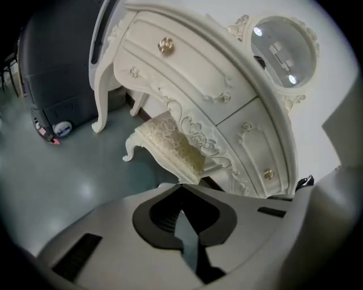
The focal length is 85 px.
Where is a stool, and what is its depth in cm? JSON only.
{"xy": [170, 146], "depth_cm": 34.4}
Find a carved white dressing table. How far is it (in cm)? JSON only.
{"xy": [198, 74], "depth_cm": 14.8}
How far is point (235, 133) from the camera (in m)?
0.190
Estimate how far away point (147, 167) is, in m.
0.681
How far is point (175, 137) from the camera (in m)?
0.363
